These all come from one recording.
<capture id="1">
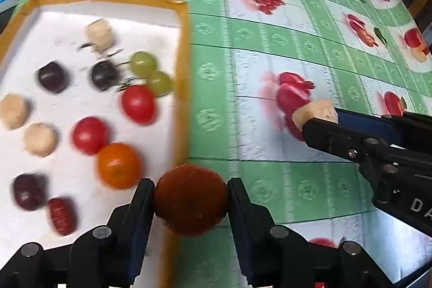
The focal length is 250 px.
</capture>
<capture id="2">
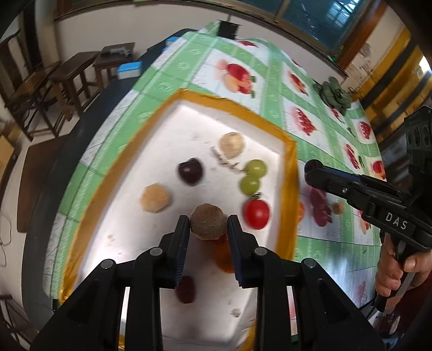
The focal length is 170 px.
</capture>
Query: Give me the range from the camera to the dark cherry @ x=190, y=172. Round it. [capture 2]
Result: About 7 in.
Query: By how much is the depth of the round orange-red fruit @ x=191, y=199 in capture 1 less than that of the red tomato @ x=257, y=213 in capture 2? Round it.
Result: 3 in.
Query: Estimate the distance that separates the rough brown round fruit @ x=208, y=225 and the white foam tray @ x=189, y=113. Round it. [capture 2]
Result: About 7 in.
